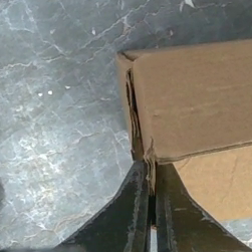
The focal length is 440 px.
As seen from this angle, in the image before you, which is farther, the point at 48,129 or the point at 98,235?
the point at 48,129

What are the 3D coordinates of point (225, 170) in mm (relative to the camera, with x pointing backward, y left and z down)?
(-150, -35, 15)

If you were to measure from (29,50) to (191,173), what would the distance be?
212mm

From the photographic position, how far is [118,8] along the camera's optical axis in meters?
0.323

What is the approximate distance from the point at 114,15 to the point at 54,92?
0.239ft

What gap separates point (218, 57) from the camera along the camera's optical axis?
153mm

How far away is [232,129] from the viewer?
0.142m

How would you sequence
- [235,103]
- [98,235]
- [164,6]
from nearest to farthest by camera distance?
[98,235], [235,103], [164,6]

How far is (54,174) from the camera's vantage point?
1.114ft

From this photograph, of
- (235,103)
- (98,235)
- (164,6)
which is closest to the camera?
(98,235)

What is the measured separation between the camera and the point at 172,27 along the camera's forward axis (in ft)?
1.070

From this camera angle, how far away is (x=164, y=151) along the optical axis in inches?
5.48

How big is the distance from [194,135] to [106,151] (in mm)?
201

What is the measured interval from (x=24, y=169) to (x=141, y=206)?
250 millimetres

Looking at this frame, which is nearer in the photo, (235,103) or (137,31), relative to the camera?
(235,103)

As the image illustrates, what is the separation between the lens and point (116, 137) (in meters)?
0.337

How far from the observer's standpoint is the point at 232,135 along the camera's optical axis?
141 millimetres

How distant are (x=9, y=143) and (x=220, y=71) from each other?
0.222 m

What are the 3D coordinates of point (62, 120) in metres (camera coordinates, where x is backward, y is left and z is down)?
(-0.334, 0.047, -0.005)

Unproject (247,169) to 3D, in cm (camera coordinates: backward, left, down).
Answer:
(-15.0, -4.3, 1.5)

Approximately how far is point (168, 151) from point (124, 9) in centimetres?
20.7

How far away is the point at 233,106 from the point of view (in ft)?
0.477

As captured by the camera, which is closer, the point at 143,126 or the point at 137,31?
the point at 143,126
